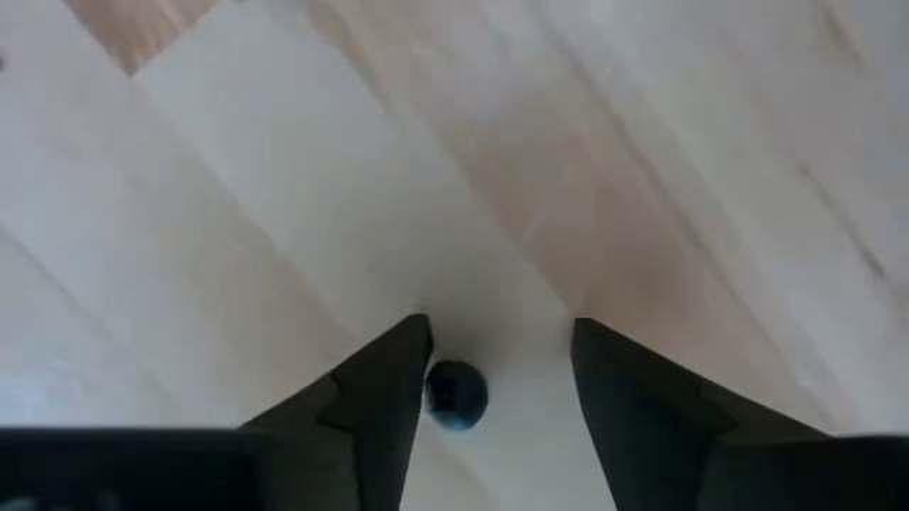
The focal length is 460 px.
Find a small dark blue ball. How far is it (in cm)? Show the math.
Pixel: (455, 395)
Edge pixels: (455, 361), (455, 429)
Span in the image = 429 - 361 = 68 px
Physical span ≈ 1.6 cm
Depth = focal length · physical span / span in the image = 460 · 1.6 / 68 = 10.8 cm
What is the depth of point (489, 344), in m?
0.109
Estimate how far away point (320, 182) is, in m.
0.101
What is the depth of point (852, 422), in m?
0.118
